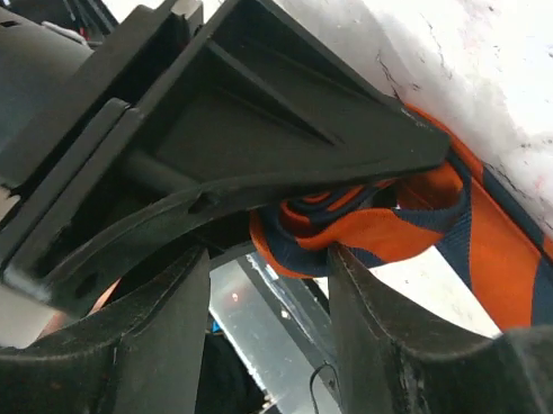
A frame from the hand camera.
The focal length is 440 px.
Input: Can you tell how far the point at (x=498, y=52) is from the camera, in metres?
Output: 0.116 m
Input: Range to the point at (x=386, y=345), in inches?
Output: 2.7 in
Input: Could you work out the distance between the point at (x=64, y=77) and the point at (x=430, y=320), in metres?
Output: 0.115 m
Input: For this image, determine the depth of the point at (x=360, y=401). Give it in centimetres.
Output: 8.3 cm
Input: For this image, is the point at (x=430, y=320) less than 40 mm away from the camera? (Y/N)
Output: N
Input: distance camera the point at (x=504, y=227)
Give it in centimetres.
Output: 13.7 cm
